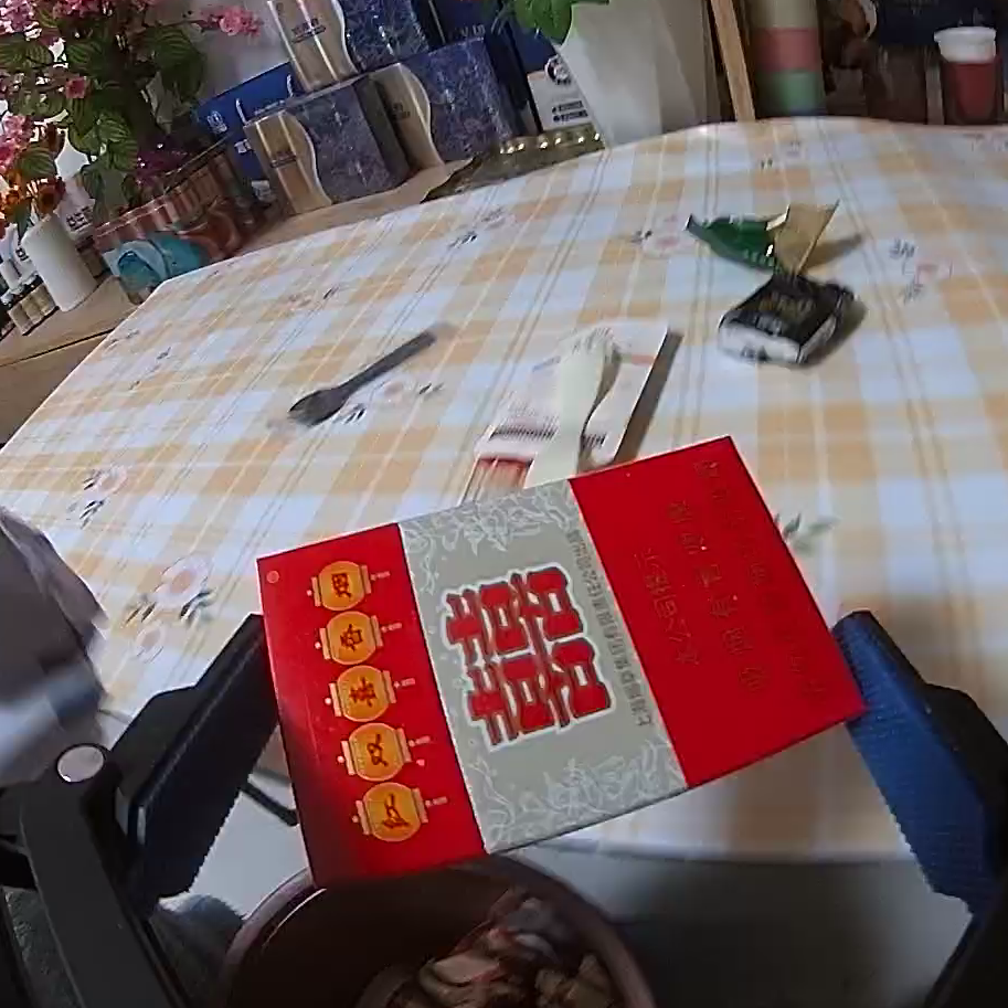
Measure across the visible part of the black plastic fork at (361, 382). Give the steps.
Physical span: about 10.0 cm
Opposite edges: (295, 419), (434, 343)
Apparent span = sqrt((434 - 295)^2 + (419 - 343)^2) = 158 px
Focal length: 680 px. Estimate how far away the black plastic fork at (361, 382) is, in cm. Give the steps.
Depth = focal length * physical span / apparent span = 680 * 10.0 / 158 = 43.0 cm
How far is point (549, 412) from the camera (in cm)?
31.1
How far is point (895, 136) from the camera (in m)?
0.500
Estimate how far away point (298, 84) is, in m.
0.888
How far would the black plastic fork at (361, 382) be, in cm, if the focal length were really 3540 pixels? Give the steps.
Depth = focal length * physical span / apparent span = 3540 * 10.0 / 158 = 224.1 cm
